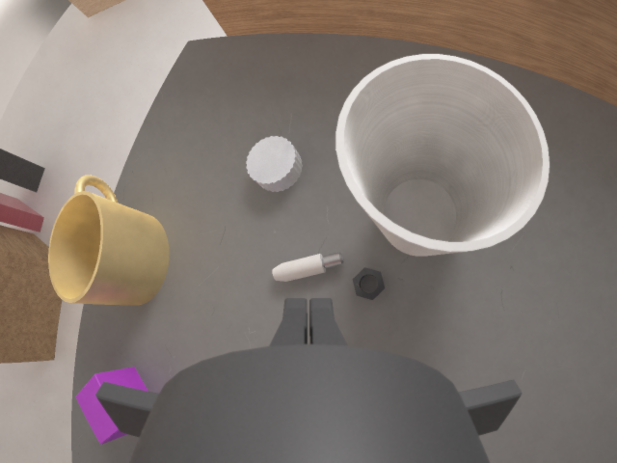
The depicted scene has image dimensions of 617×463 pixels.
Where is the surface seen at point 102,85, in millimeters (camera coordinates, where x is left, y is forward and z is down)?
(1246, 1388, -884)

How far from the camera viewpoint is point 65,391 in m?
1.023

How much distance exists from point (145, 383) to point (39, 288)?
132.1cm

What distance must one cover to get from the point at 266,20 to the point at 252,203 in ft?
0.936

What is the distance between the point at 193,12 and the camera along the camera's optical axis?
1301 millimetres

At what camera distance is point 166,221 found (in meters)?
0.257

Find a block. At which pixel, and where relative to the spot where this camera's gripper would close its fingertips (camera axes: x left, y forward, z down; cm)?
(95, 409), offset (18.2, 7.2, 12.3)

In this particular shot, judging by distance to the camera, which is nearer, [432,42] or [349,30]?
[432,42]

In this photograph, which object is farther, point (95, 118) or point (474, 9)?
point (95, 118)

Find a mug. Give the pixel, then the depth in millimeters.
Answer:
[120,255], 193 millimeters

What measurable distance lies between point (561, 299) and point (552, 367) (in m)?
0.051

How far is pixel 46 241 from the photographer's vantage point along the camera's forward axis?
124.4 centimetres

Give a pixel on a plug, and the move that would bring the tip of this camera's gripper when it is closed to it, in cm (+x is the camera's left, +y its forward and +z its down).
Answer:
(307, 266), offset (0.1, 9.1, -0.6)

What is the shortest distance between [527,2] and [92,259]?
1.643ft

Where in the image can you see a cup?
(442, 154)

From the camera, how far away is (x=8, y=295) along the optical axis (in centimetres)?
82.0

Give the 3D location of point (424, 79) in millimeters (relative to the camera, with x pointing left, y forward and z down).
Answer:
(-51, 115, -67)

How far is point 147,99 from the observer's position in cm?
120.3

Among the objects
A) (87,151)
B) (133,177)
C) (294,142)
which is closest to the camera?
(294,142)

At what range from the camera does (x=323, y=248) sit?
215 mm

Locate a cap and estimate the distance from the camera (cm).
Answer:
[274,164], 21.8 cm

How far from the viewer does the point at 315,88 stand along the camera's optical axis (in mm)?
245

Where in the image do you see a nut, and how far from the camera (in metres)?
(359, 284), 0.193 metres
